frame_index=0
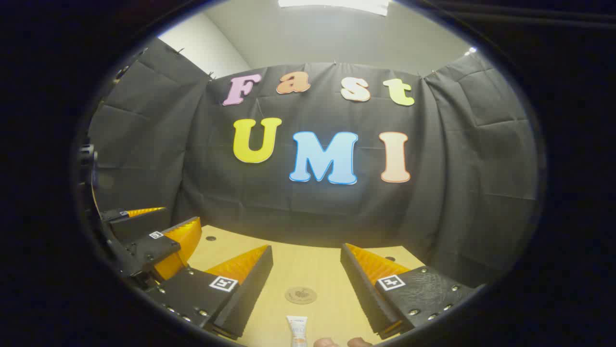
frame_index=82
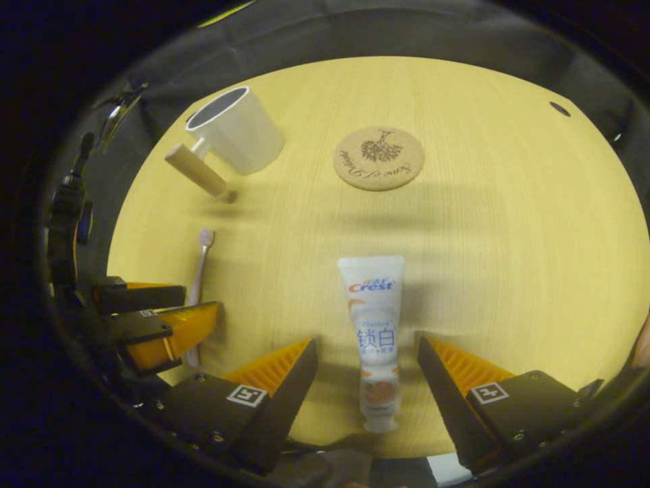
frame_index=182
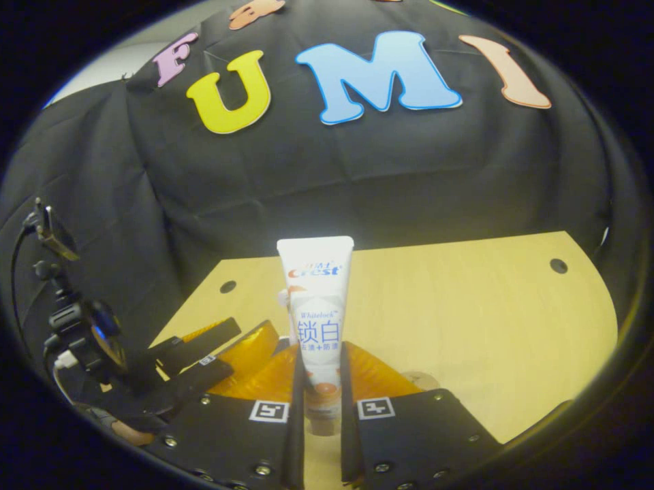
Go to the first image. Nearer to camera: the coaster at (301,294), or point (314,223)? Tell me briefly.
Going with the coaster at (301,294).
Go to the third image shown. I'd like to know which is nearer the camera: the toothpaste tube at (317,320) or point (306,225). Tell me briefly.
Pretty sure it's the toothpaste tube at (317,320).
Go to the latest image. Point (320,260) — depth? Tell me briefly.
Approximately 0.105 m.
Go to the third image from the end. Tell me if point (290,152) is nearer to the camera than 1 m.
Yes.
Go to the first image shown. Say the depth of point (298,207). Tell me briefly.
Approximately 0.801 m.
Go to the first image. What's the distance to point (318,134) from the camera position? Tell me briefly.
Approximately 0.819 m.
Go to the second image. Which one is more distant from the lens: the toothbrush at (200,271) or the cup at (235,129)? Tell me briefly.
I'd go with the toothbrush.
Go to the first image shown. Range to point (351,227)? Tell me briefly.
0.748 m from the camera.
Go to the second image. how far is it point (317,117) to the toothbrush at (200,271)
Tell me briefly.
It comes to 0.252 m.
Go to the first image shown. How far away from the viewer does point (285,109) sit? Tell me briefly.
Around 0.862 m.
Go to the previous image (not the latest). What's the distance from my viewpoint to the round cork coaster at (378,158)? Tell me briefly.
The round cork coaster at (378,158) sits about 0.198 m away.
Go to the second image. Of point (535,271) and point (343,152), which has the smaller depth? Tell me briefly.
That would be point (535,271).
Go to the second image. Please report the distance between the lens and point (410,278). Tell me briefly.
Maybe 0.162 m.
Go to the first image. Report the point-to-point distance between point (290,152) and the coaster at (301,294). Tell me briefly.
Roughly 0.749 m.
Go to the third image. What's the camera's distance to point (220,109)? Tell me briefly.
It's 0.495 m away.
